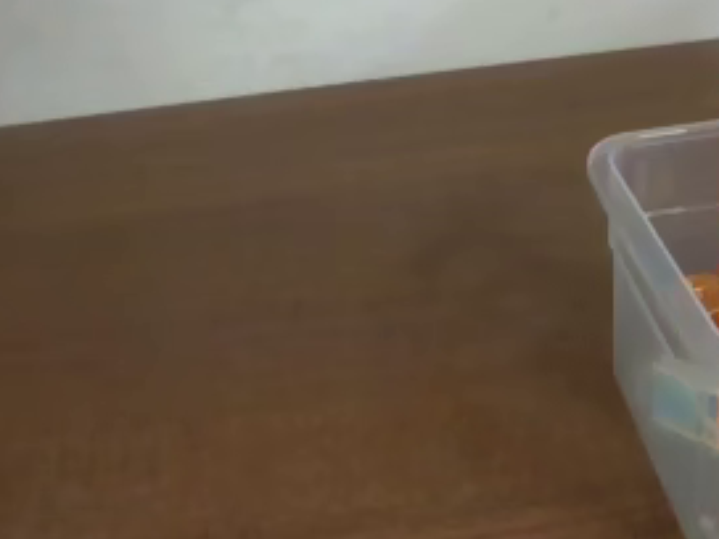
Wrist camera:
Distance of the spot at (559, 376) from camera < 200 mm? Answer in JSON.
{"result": false}
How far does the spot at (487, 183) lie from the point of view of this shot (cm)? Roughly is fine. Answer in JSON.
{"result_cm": 48}
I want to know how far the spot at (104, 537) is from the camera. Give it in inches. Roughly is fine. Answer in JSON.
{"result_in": 12}
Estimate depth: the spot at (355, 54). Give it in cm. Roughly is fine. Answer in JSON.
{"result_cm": 61}
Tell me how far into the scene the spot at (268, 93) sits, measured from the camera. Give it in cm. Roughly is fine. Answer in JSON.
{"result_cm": 62}
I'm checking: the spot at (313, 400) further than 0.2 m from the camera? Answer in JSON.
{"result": true}
